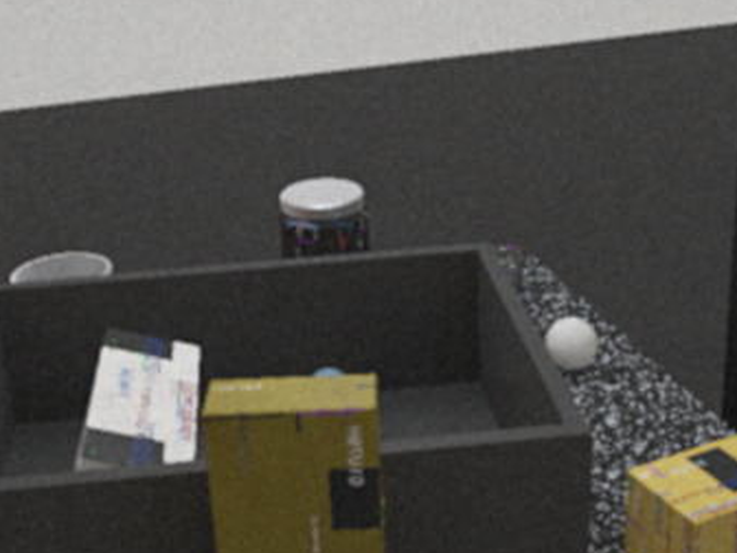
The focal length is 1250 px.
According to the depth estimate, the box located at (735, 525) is 716 millimetres from the camera.
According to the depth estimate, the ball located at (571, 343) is 1016 millimetres from the camera.
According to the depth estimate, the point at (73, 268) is 1102 millimetres from the camera.
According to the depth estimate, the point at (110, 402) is 791 millimetres from the camera.
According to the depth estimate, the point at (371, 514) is 645 millimetres from the camera.
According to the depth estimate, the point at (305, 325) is 987 millimetres from the camera.
